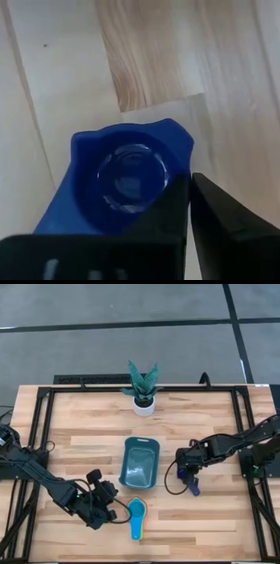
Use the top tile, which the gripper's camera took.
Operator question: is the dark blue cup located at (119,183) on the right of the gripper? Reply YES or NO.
NO.
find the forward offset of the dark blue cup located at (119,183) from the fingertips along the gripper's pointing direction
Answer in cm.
The dark blue cup located at (119,183) is 1.3 cm ahead.
